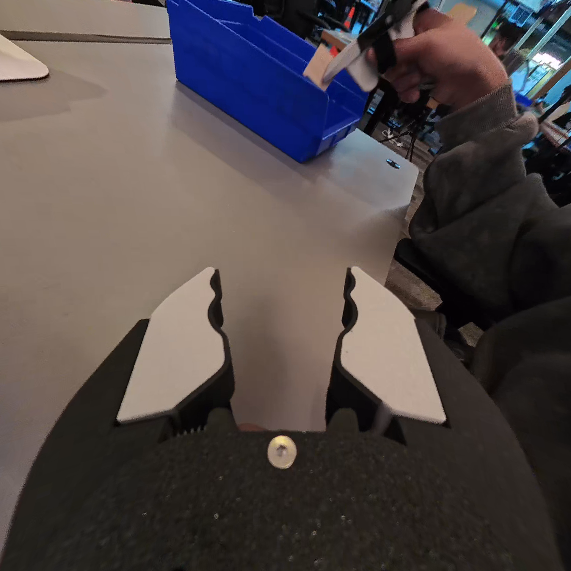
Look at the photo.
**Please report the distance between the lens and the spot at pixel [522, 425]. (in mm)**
Approximately 204 mm.

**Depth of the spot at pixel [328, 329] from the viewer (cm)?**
Approximately 23 cm.

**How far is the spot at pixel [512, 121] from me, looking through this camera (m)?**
Approximately 0.28 m.

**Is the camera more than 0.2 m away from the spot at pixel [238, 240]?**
Yep.

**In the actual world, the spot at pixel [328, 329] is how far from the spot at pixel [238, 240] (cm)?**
Approximately 13 cm.

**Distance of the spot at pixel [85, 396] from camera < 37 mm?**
Nope.

